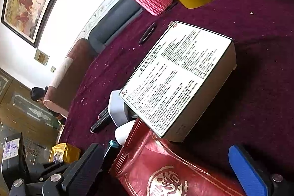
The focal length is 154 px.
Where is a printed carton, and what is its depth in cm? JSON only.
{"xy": [181, 80], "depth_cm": 12.7}
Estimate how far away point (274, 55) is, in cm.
11.7
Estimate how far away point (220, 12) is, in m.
0.209
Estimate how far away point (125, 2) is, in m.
1.245
